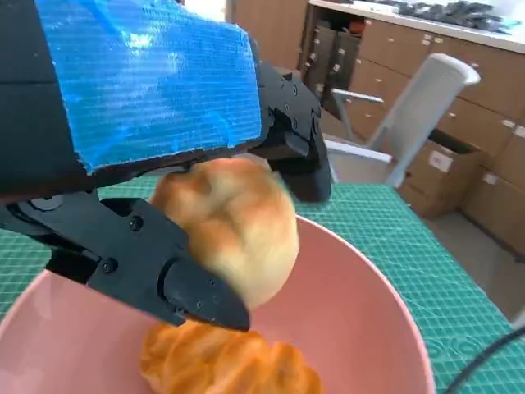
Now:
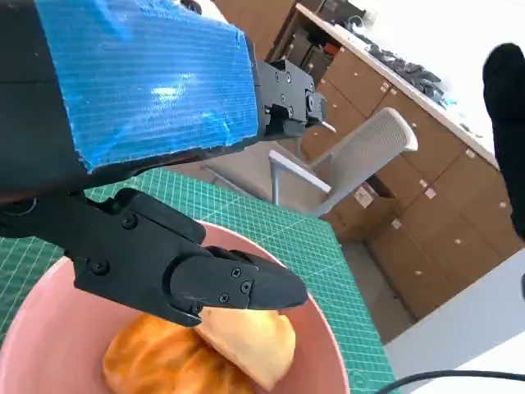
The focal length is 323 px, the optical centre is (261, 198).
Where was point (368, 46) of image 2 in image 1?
[396, 7]
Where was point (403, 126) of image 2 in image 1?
[454, 64]
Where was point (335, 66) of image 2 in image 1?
[366, 42]
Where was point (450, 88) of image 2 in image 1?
[508, 11]
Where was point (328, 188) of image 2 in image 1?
[388, 157]
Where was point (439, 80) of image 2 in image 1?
[491, 8]
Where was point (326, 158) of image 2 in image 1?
[382, 131]
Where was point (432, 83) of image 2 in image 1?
[483, 13]
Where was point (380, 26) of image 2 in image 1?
out of view
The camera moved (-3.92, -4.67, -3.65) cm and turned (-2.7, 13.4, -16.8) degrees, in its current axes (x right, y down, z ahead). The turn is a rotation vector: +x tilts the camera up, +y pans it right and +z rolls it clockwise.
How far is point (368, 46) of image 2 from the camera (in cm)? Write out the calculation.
Match in image 1: (396, 7)
Lens distortion: small
Corrected for the turn = (396, 7) rotated by (2.7, -13.4, 16.8) degrees = (364, 38)
Disparity in y = 38 - 46 = -8 px, too small to triangulate
Depth by eye: about 256.5 cm
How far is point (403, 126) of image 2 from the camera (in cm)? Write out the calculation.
Match in image 1: (454, 64)
Lens distortion: small
Corrected for the turn = (454, 64) rotated by (2.7, -13.4, 16.8) degrees = (394, 108)
Disparity in y = 108 - 126 = -18 px
Pixels from centre = 108 - 198 = -90 px
Depth = (focal length * move down - pixels from centre * move ahead) / disparity = (323 * (-4.67) - (-90) * (-3.65)) / (-18) = (-1508.41 - 328.5) / (-18) = -1836.91 / (-18) = 102.1 cm
